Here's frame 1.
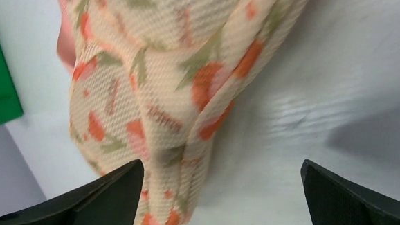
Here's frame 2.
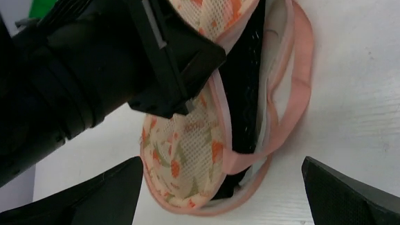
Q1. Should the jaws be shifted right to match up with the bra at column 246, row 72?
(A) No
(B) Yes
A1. (B)

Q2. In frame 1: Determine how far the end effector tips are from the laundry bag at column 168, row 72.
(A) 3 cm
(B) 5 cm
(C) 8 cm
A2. (B)

